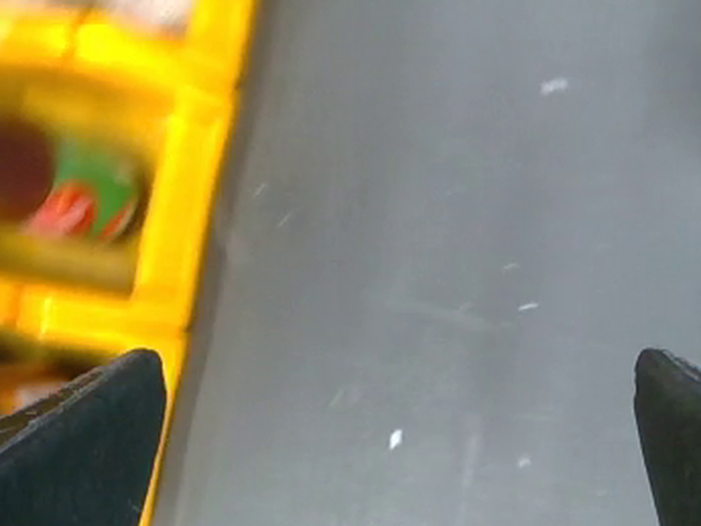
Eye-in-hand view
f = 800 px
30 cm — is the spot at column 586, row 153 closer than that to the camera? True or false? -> false
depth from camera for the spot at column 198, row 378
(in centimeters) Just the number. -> 41.7
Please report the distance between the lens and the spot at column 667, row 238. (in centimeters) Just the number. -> 35.6
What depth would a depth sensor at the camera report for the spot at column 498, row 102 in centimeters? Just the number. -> 38.5
